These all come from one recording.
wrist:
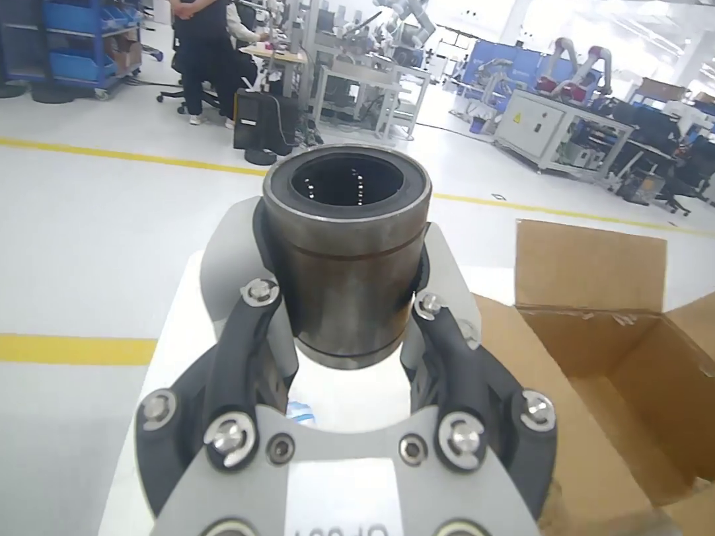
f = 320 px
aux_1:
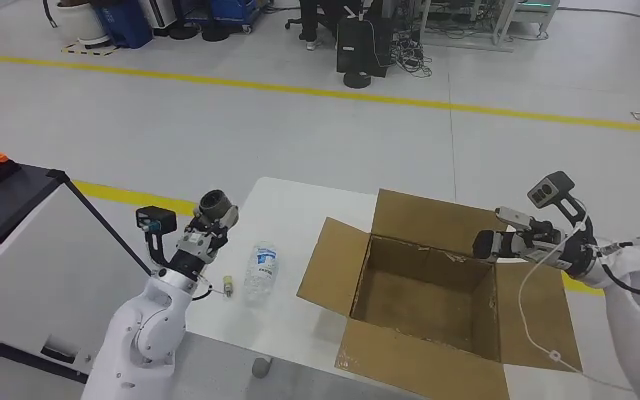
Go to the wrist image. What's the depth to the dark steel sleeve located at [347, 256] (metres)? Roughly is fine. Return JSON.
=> {"estimate_m": 0.09}
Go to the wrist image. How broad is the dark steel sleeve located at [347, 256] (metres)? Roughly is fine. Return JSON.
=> {"estimate_m": 0.05}
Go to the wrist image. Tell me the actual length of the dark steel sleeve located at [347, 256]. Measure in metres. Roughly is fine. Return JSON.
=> {"estimate_m": 0.08}
